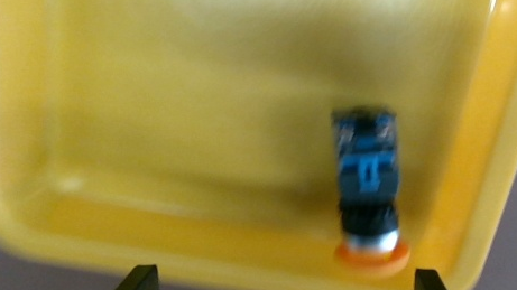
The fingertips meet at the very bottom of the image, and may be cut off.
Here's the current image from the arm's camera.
My fingers reach the yellow tray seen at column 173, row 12 once I move 2 in to the left, 4 in up and 3 in forward.
